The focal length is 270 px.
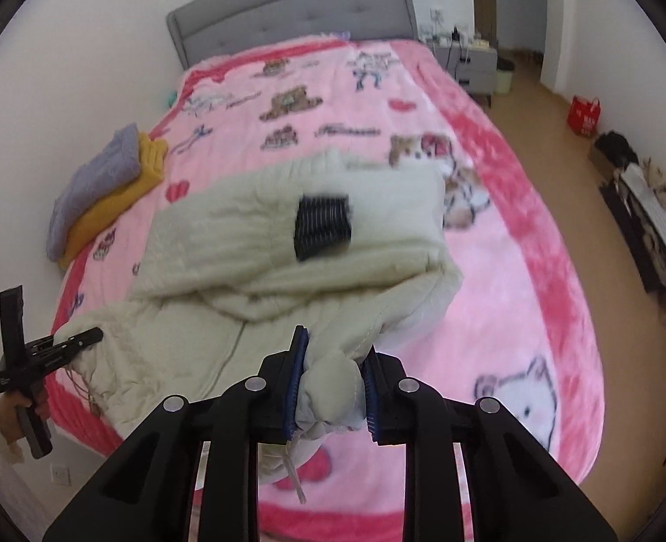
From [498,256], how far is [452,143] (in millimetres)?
301

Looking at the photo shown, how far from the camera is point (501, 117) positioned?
1.284 meters

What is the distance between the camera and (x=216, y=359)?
0.317m

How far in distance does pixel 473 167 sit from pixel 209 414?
562 millimetres

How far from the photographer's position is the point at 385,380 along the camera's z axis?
8.4 cm

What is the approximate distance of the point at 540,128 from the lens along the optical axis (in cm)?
119.3

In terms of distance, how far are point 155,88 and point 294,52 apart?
0.875m

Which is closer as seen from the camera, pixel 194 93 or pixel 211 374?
pixel 211 374

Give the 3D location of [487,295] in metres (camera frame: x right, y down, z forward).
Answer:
(0.210, 0.033, 0.322)

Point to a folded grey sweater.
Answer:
[99, 179]

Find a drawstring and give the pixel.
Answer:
[294, 474]

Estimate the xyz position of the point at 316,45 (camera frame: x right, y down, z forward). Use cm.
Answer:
(-8.0, -114.5, 101.3)

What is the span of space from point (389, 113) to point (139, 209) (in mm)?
727

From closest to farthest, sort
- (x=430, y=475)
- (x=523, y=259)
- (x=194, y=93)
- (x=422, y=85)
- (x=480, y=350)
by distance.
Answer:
(x=430, y=475) < (x=480, y=350) < (x=523, y=259) < (x=422, y=85) < (x=194, y=93)

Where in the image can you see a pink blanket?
(508, 254)

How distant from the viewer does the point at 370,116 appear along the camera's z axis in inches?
23.66

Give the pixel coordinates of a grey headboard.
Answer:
[288,22]

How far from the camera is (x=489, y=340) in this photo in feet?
0.962

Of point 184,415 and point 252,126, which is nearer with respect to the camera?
point 184,415

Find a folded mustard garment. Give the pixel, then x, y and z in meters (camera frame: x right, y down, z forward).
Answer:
(126, 197), at (-0.602, -0.215, 0.597)

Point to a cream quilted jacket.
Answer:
(262, 236)

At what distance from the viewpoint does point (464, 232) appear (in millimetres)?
381

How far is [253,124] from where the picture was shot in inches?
27.60
